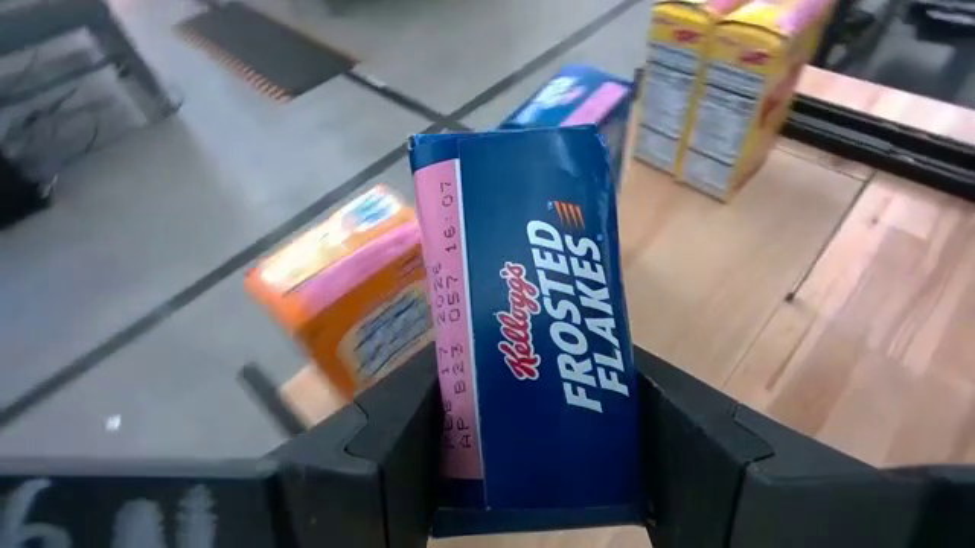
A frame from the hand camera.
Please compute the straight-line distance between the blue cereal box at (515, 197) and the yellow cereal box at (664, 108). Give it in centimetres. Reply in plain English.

The 3D distance between the blue cereal box at (515, 197) and the yellow cereal box at (664, 108) comes to 31.1 cm.

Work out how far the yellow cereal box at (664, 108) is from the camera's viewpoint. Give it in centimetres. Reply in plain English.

In this image, the depth of the yellow cereal box at (664, 108) is roughly 35.2 cm.

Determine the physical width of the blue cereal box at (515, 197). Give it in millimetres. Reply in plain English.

The blue cereal box at (515, 197) is approximately 32 mm in width.

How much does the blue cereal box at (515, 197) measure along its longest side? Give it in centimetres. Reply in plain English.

Judging from the image, the blue cereal box at (515, 197) is about 6.4 cm long.

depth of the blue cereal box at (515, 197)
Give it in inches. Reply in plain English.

From the viewpoint of this photo, the blue cereal box at (515, 197) is 3.4 in away.

